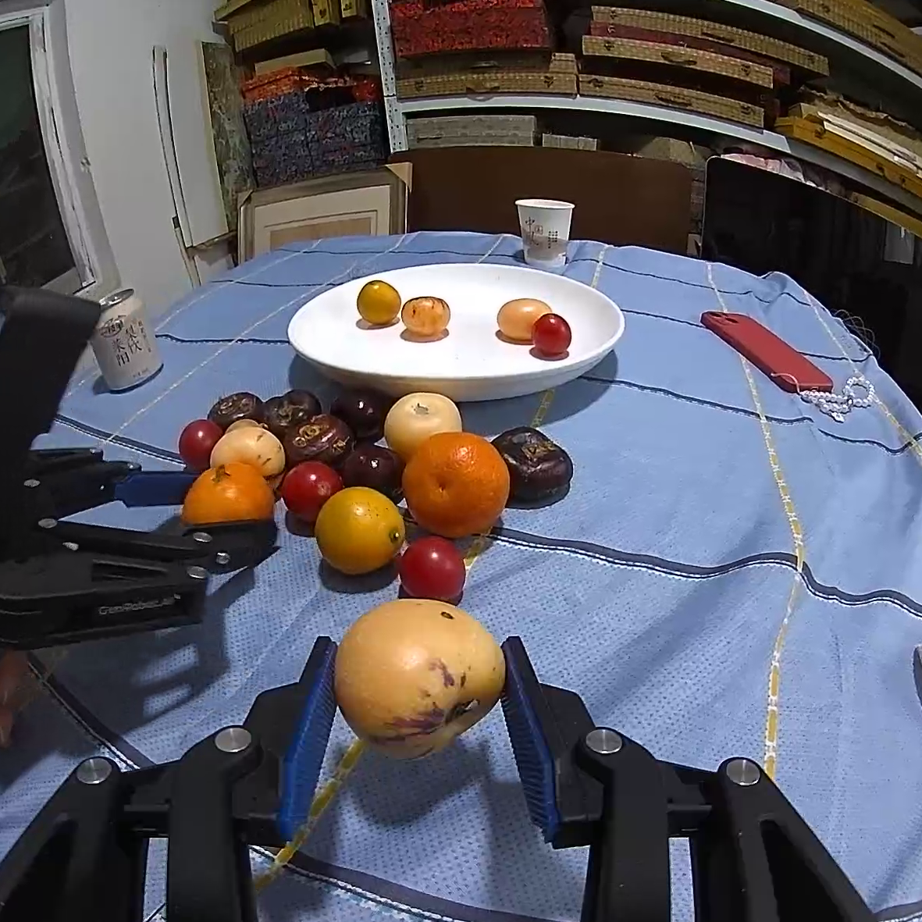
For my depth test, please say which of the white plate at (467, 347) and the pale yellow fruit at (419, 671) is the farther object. The white plate.
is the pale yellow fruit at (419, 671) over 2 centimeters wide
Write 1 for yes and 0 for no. 1
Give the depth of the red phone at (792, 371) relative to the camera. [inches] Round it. 12 inches.
